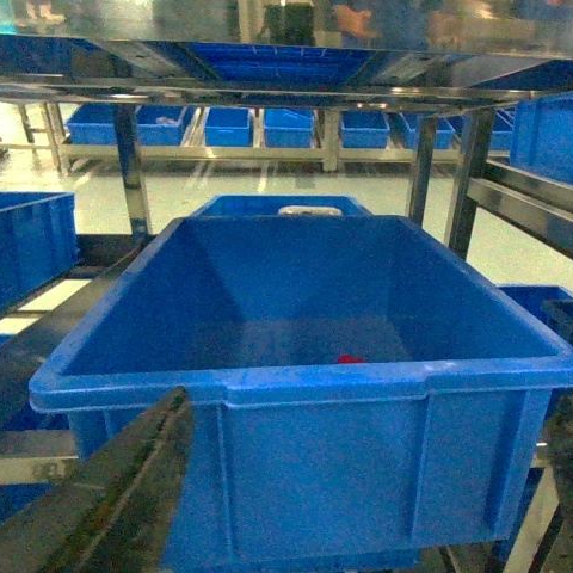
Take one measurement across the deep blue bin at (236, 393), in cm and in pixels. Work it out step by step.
Actual span ≈ 32.2 cm
Edge pixels: (31, 396), (553, 389)
Span in the image = √((553 − 31)² + (396 − 389)²) = 522 px
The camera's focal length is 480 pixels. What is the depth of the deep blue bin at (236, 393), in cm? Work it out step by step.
Depth = focal length × actual span / span in the image = 480 × 32.2 / 522 = 29.6 cm
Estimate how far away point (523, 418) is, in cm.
31.9
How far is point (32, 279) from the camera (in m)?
0.93
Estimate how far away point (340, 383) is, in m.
0.28
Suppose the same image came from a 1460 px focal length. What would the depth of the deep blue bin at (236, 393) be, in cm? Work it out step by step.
Depth = focal length × actual span / span in the image = 1460 × 32.2 / 522 = 90.1 cm
